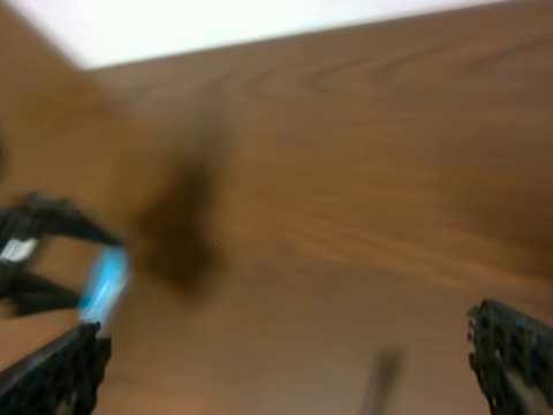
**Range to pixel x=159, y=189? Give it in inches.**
22.2

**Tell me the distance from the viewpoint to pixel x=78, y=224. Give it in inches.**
13.5

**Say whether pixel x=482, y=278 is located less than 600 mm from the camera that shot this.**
Yes.

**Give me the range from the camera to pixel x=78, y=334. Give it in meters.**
0.084

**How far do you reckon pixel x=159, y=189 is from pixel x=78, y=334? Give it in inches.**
19.7

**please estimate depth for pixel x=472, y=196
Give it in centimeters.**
34.2

